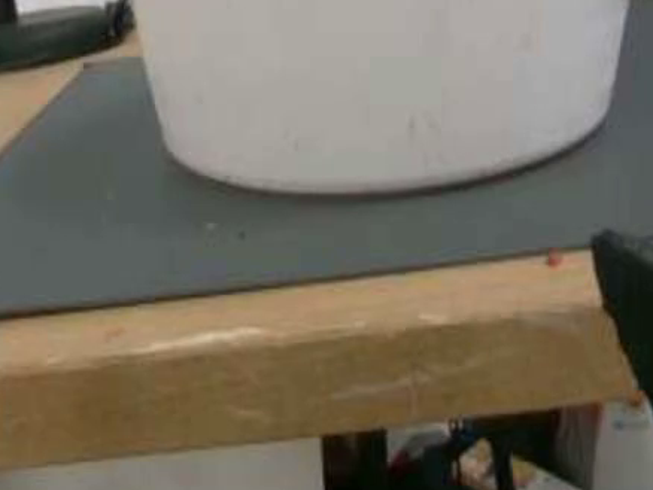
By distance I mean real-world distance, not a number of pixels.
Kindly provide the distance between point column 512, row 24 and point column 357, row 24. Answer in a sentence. The segment joining point column 512, row 24 and point column 357, row 24 has a length of 50 mm.
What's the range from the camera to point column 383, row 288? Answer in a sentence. Relative to the camera, point column 383, row 288 sits at a depth of 184 mm.
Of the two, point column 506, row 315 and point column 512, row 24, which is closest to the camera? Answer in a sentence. Between point column 506, row 315 and point column 512, row 24, the one closer to the camera is point column 506, row 315.
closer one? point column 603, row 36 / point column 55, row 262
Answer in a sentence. Between point column 603, row 36 and point column 55, row 262, the lens is nearest to point column 55, row 262.
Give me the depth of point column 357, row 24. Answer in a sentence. Point column 357, row 24 is at a depth of 230 mm.
